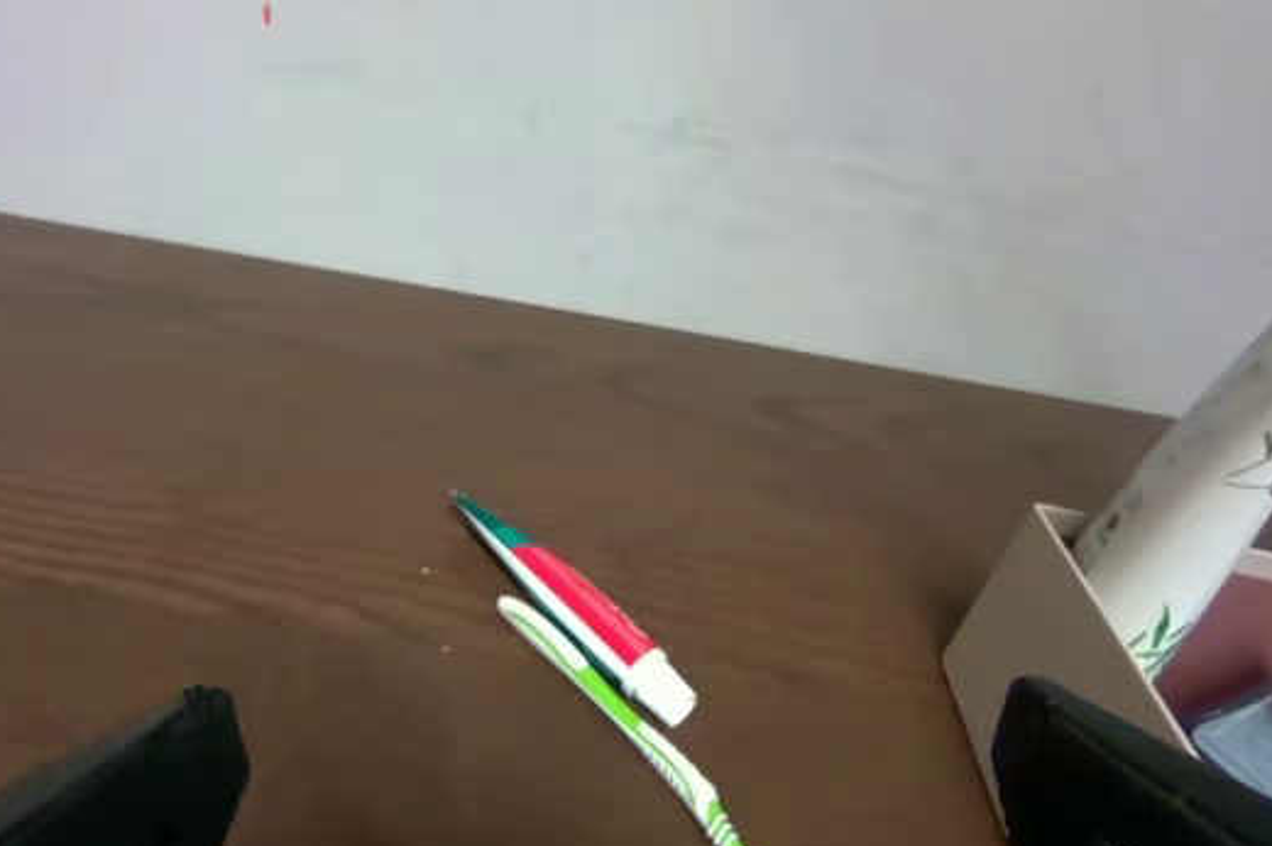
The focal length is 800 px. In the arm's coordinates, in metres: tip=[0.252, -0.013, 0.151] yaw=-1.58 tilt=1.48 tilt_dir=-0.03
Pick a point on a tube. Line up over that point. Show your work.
Tube: pixel (1229, 465)
Spot straight below the gripper: below the picture
Error right in the picture ≈ 0.211 m
Error up in the picture ≈ 0.148 m
Picture right, in the arm's axes = (cos(yaw), sin(yaw)) = (cos(-1.58), sin(-1.58)) = (-0.009, -1.000)
Picture up, in the arm's axes = (-sin(yaw), cos(yaw)) = (1.000, -0.009)
Move = error right × picture right + error up × picture up = 0.211 × (-0.009, -1.000) + 0.148 × (1.000, -0.009) = (0.146, -0.212) m
New position = tip + move = (0.252, -0.013) + (0.146, -0.212) = (0.398, -0.225) m
Length of the move = √(0.146² + (-0.212)²) = 0.257 m
Already lined up (within 0.02 m)? 0.257 ≥ 0.02, so no
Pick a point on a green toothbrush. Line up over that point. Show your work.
Green toothbrush: pixel (673, 764)
Spot straight below the gripper: below the picture
Error right in the picture ≈ 0.061 m
Error up in the picture ≈ 0.116 m
Picture right, in the arm's axes = (cos(yaw), sin(yaw)) = (cos(-1.58), sin(-1.58)) = (-0.009, -1.000)
Picture up, in the arm's axes = (-sin(yaw), cos(yaw)) = (1.000, -0.009)
Move = error right × picture right + error up × picture up = 0.061 × (-0.009, -1.000) + 0.116 × (1.000, -0.009) = (0.115, -0.062) m
New position = tip + move = (0.252, -0.013) + (0.115, -0.062) = (0.367, -0.075) m
Length of the move = √(0.115² + (-0.062)²) = 0.131 m
Already lined up (within 0.02 m)? 0.131 ≥ 0.02, so no
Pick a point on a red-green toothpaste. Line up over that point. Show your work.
Red-green toothpaste: pixel (583, 607)
Spot straight below the gripper: below the picture
Error right in the picture ≈ 0.025 m
Error up in the picture ≈ 0.175 m
Picture right, in the arm's axes = (cos(yaw), sin(yaw)) = (cos(-1.58), sin(-1.58)) = (-0.009, -1.000)
Picture up, in the arm's axes = (-sin(yaw), cos(yaw)) = (1.000, -0.009)
Move = error right × picture right + error up × picture up = 0.025 × (-0.009, -1.000) + 0.175 × (1.000, -0.009) = (0.175, -0.027) m
New position = tip + move = (0.252, -0.013) + (0.175, -0.027) = (0.427, -0.040) m
Length of the move = √(0.175² + (-0.027)²) = 0.177 m
Already lined up (within 0.02 m)? 0.177 ≥ 0.02, so no
